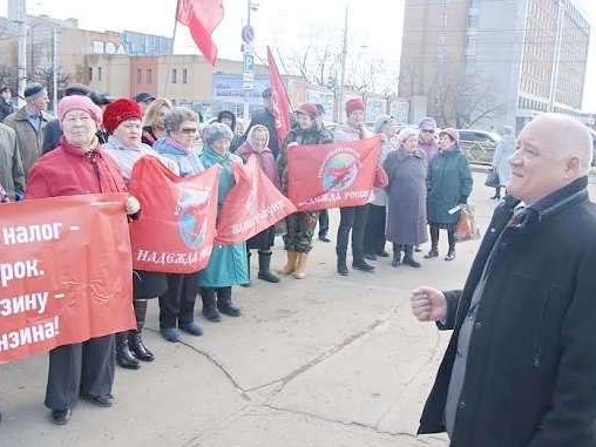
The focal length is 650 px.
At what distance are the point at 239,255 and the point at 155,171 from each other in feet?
5.36

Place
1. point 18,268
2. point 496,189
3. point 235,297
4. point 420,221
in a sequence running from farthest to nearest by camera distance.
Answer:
point 496,189 → point 420,221 → point 235,297 → point 18,268

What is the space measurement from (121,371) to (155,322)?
114 cm

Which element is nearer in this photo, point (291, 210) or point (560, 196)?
point (560, 196)

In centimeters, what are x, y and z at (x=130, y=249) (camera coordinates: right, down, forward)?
(-105, 16, 409)

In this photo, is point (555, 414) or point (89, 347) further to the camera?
point (89, 347)

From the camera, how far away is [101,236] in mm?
3741

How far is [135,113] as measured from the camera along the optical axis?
4.37 m

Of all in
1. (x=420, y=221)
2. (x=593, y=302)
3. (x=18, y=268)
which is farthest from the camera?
(x=420, y=221)

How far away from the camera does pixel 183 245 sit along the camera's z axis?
4.56m

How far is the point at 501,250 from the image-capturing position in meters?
2.11

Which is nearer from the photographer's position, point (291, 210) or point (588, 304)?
point (588, 304)

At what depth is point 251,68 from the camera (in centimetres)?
1826

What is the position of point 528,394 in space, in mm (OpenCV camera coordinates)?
(724, 538, 2045)

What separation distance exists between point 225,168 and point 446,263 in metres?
3.92

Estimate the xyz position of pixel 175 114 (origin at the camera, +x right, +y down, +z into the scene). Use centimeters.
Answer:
(-96, -86, 512)

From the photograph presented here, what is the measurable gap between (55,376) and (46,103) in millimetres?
3862

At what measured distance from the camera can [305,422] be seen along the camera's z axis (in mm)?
3824

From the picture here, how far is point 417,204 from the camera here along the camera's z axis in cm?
792

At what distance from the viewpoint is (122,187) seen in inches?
159

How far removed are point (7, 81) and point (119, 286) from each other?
47.4 meters

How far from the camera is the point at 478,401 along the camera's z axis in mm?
2149

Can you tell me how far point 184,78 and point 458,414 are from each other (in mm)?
72191
